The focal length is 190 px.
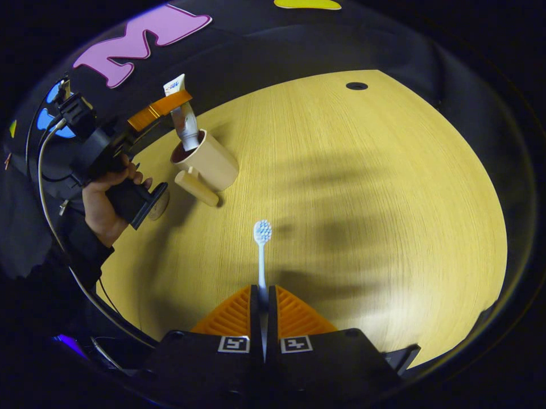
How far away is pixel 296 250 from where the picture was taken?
22.1 centimetres

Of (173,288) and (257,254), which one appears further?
(173,288)

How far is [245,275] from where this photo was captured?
0.23m

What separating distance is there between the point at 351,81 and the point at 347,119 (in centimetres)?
19.9

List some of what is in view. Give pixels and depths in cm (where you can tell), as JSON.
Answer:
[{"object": "desktop", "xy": [380, 199], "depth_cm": 20.6}, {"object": "toothbrush", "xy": [261, 250]}, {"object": "cup", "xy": [206, 162], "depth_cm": 26.2}]

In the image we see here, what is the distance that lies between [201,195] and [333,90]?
0.39 m

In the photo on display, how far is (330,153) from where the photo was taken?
0.27 meters

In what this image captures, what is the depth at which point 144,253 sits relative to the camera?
0.35 m

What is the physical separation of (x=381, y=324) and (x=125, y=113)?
855 millimetres

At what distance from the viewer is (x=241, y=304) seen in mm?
106

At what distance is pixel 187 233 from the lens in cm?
31.2

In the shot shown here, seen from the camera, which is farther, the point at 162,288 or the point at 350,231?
the point at 162,288

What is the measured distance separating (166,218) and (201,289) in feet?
0.68

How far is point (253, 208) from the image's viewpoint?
0.28 metres

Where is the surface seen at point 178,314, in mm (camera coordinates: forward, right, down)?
(240, -165, 224)

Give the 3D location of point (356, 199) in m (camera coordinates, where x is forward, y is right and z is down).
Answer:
(0.218, 0.108, -0.008)

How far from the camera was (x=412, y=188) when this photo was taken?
0.19m

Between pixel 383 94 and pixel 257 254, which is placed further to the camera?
pixel 383 94
